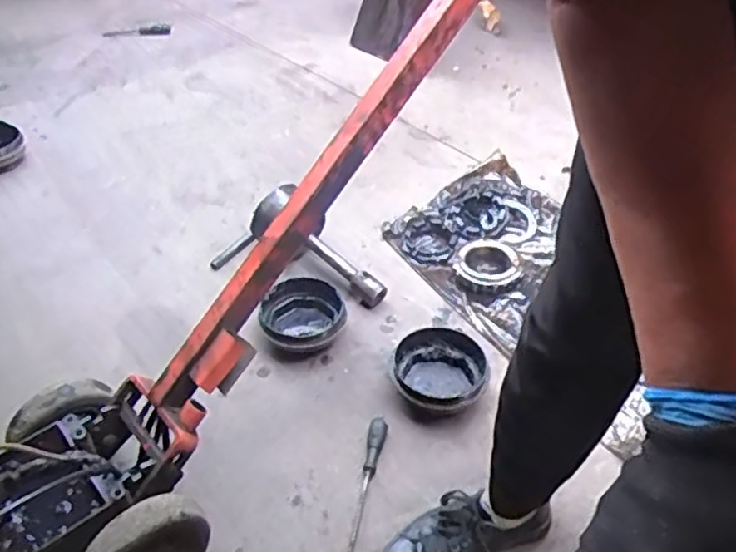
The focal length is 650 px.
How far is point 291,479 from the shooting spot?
40.37 inches

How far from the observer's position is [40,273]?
4.476 ft

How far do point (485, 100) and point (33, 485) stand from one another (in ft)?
5.101

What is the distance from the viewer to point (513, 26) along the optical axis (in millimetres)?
2121

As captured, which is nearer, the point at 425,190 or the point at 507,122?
the point at 425,190

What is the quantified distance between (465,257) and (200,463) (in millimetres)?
657

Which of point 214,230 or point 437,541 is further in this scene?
point 214,230

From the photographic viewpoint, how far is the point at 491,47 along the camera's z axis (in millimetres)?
2102

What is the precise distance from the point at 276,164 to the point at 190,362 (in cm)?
91.1

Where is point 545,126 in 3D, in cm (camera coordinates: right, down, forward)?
(46.4, -39.3, 175.7)

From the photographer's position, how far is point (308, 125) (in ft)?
5.920

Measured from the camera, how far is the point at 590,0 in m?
0.311

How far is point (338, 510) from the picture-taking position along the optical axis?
98.5cm

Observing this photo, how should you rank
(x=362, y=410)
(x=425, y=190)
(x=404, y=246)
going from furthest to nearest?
(x=425, y=190)
(x=404, y=246)
(x=362, y=410)

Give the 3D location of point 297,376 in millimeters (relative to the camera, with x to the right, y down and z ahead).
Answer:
(-129, 182, 1176)

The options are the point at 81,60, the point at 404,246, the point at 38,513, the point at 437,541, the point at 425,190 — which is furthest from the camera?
the point at 81,60

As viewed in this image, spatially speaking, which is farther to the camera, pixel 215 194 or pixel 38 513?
pixel 215 194

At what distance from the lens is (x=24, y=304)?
1286 mm

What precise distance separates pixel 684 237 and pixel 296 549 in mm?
795

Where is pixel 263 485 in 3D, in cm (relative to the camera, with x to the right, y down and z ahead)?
(-16.5, 32.9, 101.7)

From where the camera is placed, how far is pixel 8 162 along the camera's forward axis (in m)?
1.632

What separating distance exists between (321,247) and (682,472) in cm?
104.5

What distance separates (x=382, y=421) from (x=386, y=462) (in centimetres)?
7.4
